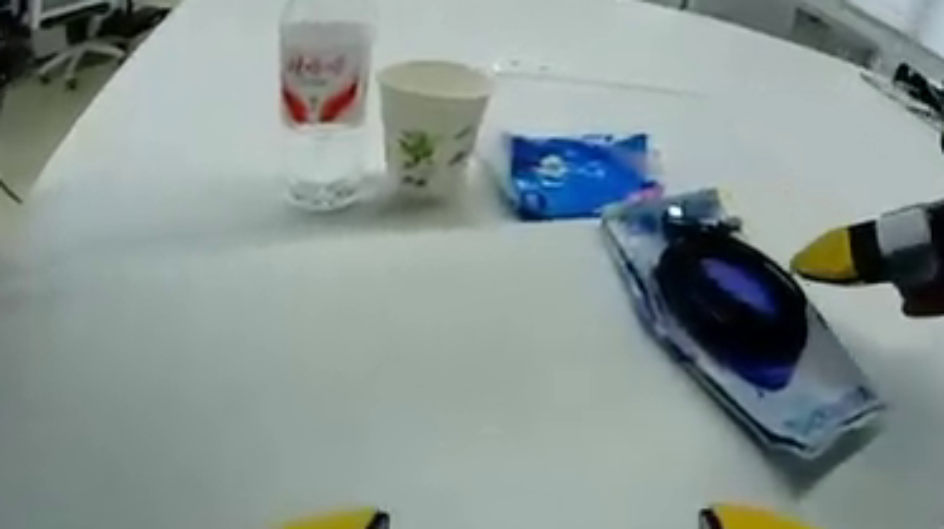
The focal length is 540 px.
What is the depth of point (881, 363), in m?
0.336
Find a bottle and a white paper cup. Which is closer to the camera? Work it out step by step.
Bottle: pixel (327, 29), depth ≈ 24.9 cm
White paper cup: pixel (434, 99), depth ≈ 29.9 cm
Depths: 24.9 < 29.9
Answer: bottle
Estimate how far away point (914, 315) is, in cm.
28.2
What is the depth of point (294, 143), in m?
0.291
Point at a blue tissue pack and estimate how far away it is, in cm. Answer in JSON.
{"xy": [558, 175], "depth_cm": 39.6}
